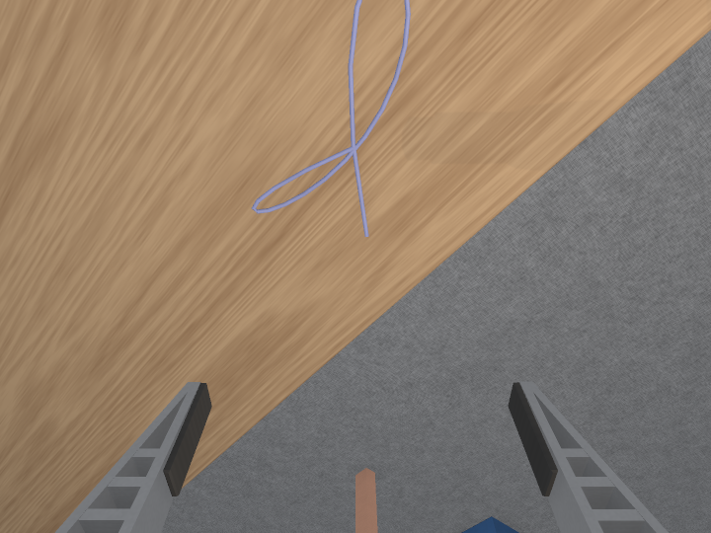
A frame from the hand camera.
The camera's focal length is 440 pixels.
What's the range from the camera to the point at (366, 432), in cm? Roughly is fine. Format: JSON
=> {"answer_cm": 180}
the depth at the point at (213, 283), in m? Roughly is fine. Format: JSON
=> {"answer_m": 0.47}
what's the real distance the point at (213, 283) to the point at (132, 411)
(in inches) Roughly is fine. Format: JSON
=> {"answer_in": 9}
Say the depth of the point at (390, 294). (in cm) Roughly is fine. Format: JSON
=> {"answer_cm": 47}
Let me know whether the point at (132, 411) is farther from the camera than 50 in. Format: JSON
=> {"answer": false}
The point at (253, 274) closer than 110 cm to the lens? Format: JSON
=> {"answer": true}
